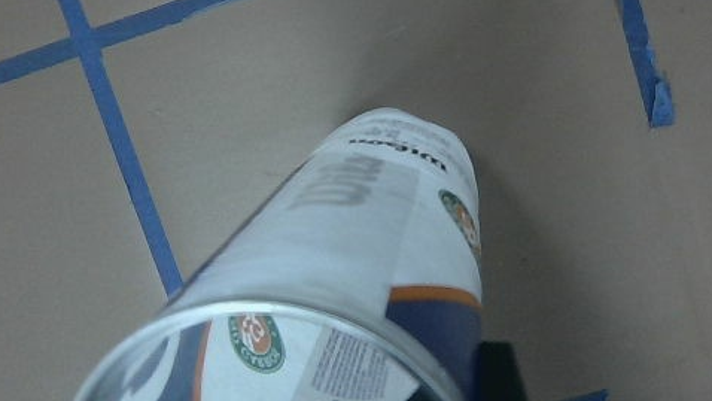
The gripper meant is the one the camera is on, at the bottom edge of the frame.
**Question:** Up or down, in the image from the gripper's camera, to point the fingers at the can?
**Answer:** up

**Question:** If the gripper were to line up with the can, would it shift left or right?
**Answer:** left

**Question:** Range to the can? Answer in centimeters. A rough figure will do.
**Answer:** 13 cm

